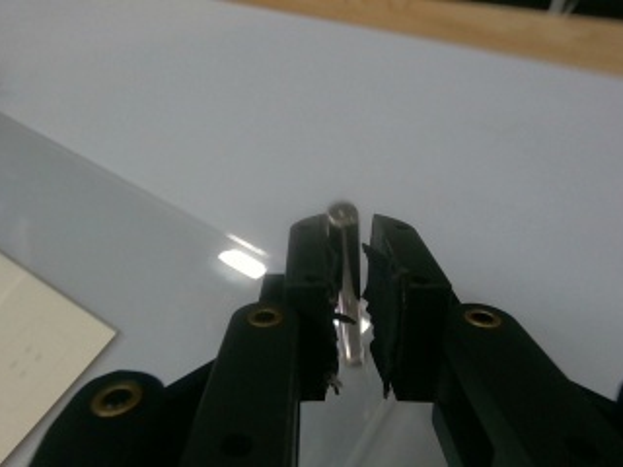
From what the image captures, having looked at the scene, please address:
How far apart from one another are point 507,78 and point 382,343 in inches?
7.24

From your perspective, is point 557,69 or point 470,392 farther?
point 557,69

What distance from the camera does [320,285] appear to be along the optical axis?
3.12 inches

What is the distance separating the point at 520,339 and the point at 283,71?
218mm

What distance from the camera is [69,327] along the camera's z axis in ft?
0.51

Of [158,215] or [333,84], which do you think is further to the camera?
[333,84]

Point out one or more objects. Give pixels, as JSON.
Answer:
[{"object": "thin metal pin", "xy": [343, 283]}, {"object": "clear acrylic sheet", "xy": [137, 228]}]

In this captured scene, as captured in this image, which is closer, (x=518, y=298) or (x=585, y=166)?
(x=518, y=298)

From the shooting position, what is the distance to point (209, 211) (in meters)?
0.18

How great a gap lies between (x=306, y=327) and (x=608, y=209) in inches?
5.44

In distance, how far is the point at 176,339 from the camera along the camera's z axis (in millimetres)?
146

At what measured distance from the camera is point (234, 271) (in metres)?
0.16

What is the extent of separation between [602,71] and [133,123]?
0.27m

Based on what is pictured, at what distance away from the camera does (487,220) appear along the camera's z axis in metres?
0.16

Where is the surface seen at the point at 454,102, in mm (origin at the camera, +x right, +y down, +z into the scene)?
(70, -64, 208)

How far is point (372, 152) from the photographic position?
19.3 cm

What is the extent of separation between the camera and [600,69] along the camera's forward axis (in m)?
0.24

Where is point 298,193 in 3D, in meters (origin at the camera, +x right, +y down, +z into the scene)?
(-0.006, -0.017, 0.183)
